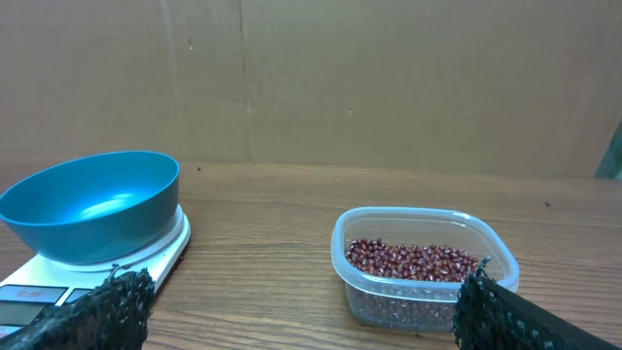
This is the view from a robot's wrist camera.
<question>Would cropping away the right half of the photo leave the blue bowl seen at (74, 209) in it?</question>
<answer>yes</answer>
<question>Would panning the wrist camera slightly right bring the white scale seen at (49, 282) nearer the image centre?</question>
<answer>no</answer>
